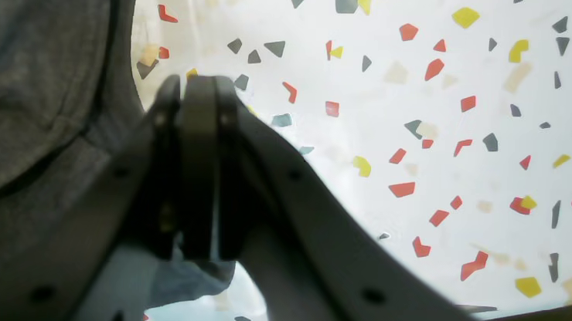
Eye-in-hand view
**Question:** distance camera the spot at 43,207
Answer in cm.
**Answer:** Maybe 19.1 centimeters.

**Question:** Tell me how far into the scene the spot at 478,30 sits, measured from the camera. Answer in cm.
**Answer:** The camera is 23.6 centimeters from the spot at 478,30.

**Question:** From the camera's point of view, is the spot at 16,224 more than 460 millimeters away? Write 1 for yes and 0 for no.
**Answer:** 0

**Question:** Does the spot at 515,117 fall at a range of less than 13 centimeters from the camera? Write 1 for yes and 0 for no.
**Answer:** 0

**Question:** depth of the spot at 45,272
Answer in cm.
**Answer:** Roughly 5.6 centimeters from the viewpoint.

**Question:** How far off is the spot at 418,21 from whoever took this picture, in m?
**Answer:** I'd estimate 0.228 meters.

